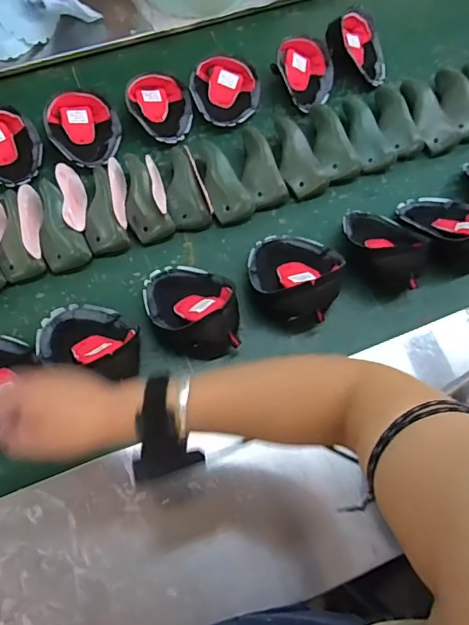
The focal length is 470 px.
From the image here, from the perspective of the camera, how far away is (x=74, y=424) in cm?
43.8

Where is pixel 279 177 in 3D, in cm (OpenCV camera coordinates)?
(7.5, -23.2, 81.5)

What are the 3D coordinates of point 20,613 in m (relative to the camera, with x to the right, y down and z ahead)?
(-0.240, 0.336, 0.509)

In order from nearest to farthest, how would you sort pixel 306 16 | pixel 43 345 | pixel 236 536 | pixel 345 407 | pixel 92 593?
pixel 345 407, pixel 92 593, pixel 236 536, pixel 43 345, pixel 306 16

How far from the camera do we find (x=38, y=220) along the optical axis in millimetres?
748

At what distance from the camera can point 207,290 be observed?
0.72 metres

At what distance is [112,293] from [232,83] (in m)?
0.50

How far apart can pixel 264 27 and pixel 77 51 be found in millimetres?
417

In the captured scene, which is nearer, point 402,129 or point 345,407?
point 345,407

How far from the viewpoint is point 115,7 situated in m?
1.02

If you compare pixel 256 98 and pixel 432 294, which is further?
pixel 256 98

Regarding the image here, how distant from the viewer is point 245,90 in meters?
0.93

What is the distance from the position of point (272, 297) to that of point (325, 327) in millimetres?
106

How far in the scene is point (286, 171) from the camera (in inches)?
33.30

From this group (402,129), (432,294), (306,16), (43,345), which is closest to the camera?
(43,345)

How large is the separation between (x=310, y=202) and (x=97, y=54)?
1.815ft

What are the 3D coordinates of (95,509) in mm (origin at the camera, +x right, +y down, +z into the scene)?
(-172, 242, 567)

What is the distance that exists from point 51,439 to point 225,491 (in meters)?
0.24

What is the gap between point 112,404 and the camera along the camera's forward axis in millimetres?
435

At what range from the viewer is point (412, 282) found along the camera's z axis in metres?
0.74

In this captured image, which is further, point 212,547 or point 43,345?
point 43,345

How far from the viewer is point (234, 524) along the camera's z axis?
1.907 feet

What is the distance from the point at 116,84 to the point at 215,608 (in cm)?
90.5
